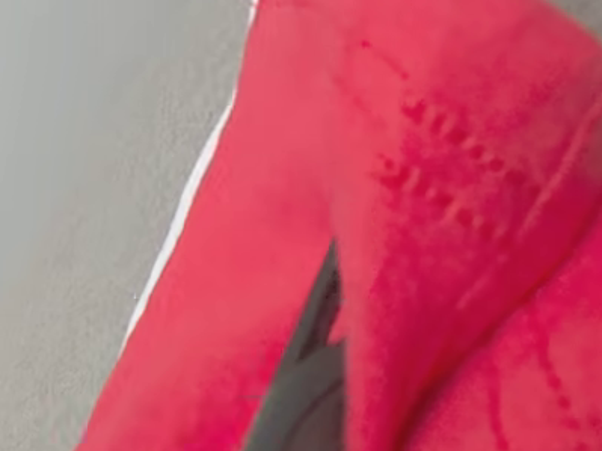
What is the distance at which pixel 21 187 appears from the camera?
32.48 inches

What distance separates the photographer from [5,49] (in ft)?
2.146

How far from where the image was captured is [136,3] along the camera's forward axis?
0.629 m

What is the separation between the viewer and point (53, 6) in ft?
2.038

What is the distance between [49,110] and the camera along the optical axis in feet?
2.379

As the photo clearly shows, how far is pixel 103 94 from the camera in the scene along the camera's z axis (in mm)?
712
